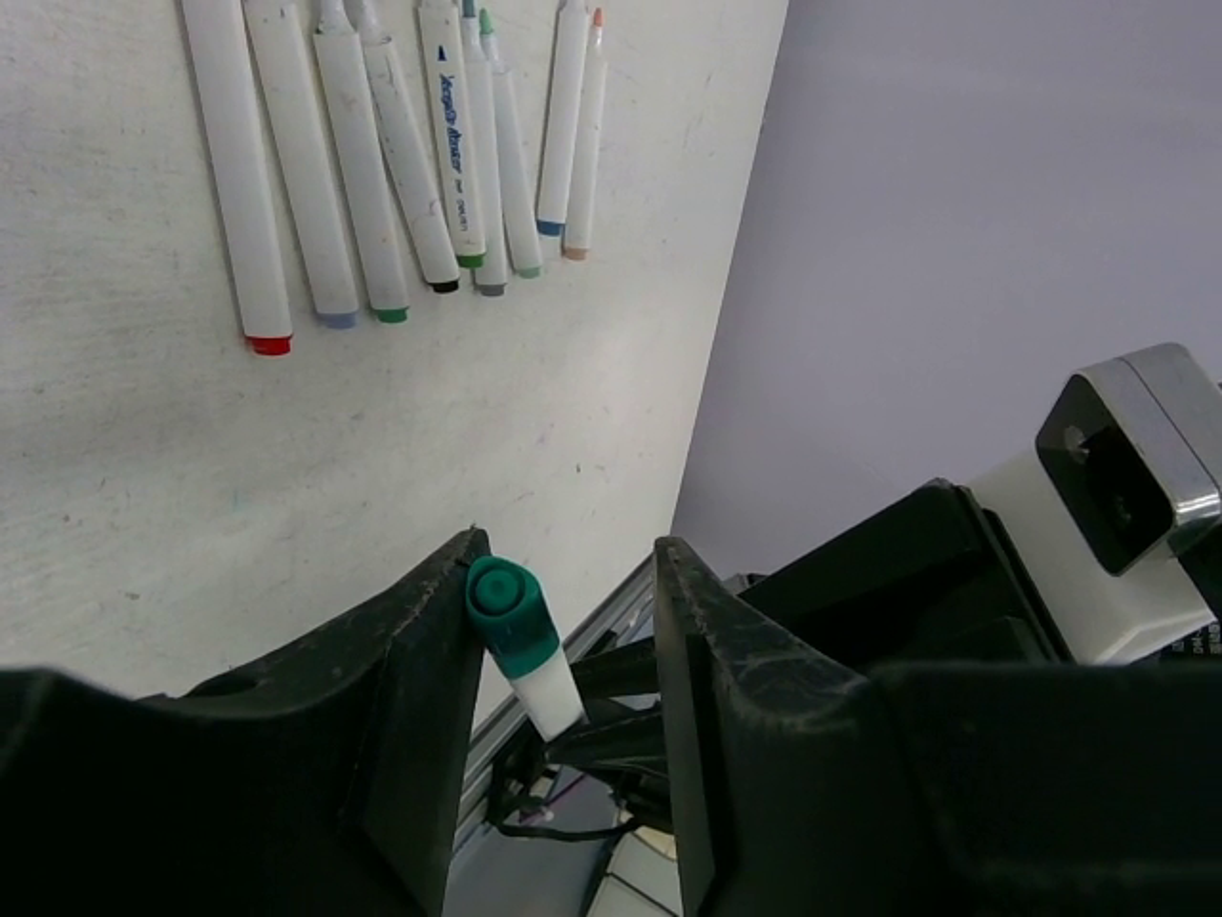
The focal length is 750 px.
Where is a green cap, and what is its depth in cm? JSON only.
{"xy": [506, 606], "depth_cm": 12.7}
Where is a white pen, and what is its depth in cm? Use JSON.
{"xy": [409, 163], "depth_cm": 24.5}
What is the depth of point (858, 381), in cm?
72.1
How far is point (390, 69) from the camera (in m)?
0.224
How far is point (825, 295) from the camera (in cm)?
70.9
